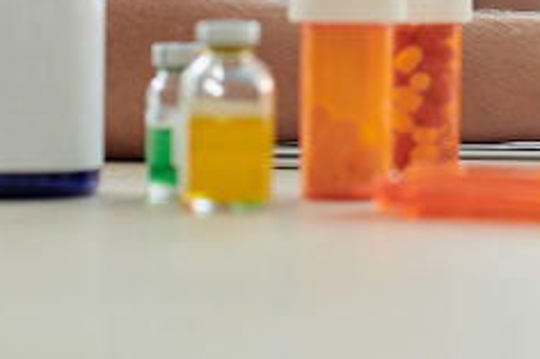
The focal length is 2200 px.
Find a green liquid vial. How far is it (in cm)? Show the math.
Location: (163, 117)
Opposite edges: (156, 202), (172, 42)
Size in pixels = sqrt((172 - 156)**2 + (202 - 42)**2) = 161 px
True size ~ 5.6 cm
Distance from the camera = focal length * true size / size in pixels = 2200 * 5.6 / 161 = 76.5 cm
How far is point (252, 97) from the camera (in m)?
0.72
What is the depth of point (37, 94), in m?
0.73
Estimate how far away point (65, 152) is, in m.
0.75
